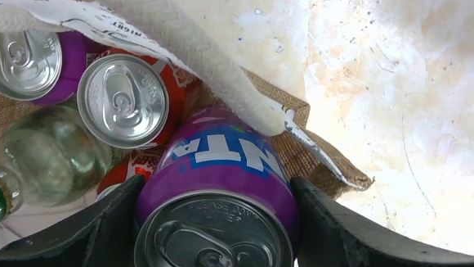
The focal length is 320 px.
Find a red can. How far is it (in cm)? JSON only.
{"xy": [135, 98], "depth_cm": 17.9}
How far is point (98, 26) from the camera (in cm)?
14.2
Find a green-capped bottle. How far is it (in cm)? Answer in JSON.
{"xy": [50, 161], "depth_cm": 17.8}
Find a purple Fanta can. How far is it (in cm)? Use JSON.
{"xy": [218, 214], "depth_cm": 10.1}
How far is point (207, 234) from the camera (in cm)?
10.3
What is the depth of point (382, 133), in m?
0.28
